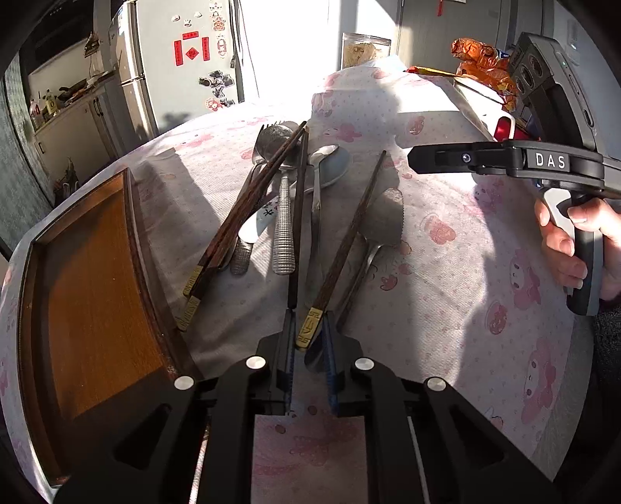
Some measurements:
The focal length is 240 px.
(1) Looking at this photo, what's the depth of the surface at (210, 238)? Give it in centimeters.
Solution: Somewhere near 16.9cm.
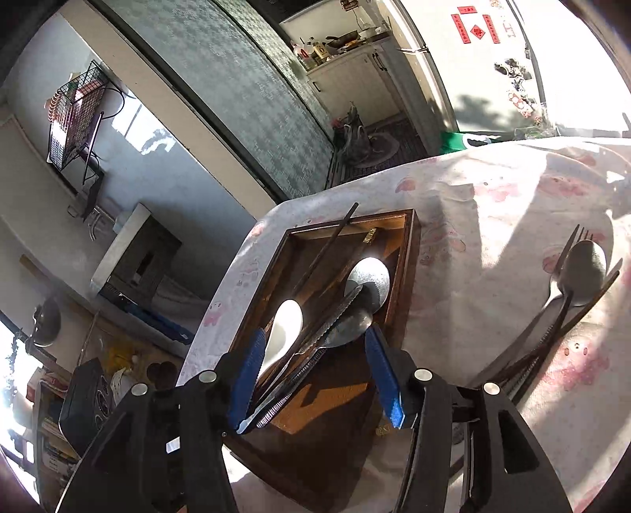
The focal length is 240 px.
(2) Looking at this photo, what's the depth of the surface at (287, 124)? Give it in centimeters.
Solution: Somewhere near 112.6cm.
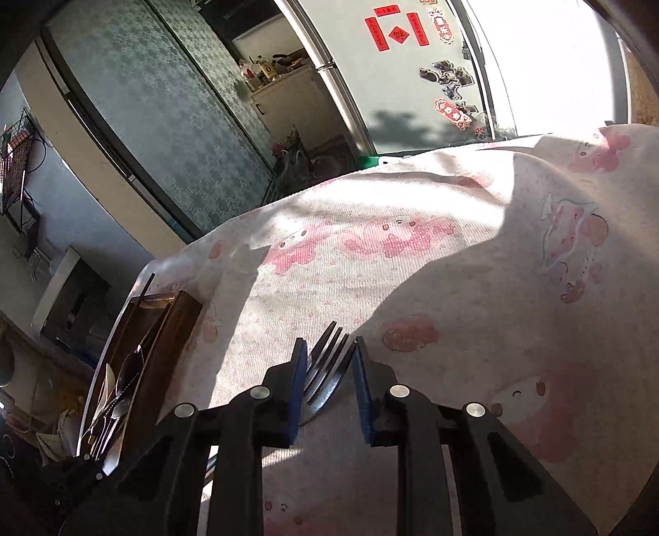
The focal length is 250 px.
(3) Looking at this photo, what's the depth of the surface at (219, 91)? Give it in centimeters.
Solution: Somewhere near 119.7cm.
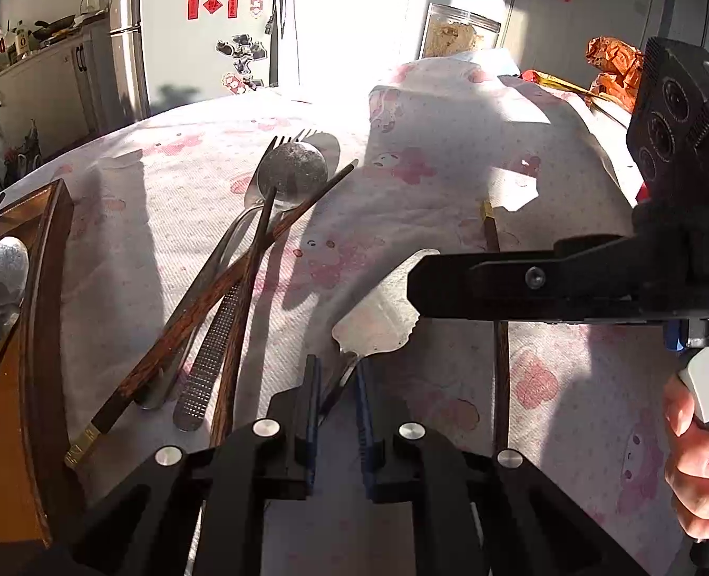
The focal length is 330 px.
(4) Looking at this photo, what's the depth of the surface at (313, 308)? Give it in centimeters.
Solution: Somewhere near 14.9cm.
